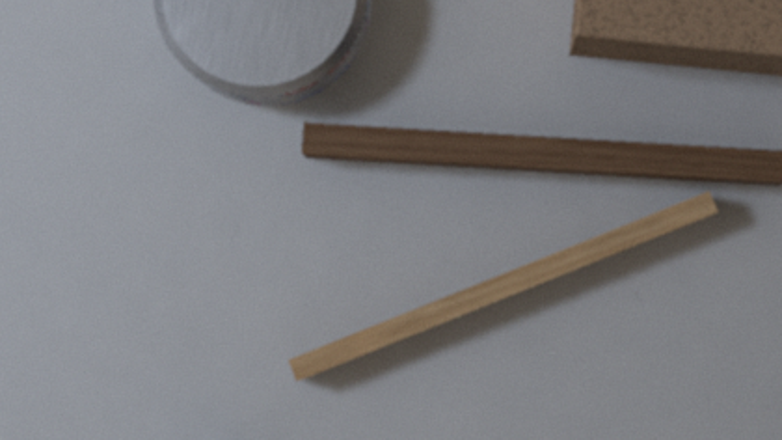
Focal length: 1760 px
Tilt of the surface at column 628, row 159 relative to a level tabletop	0 degrees
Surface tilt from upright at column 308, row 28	90 degrees
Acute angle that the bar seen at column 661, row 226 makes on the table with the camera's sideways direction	21 degrees
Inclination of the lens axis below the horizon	86 degrees
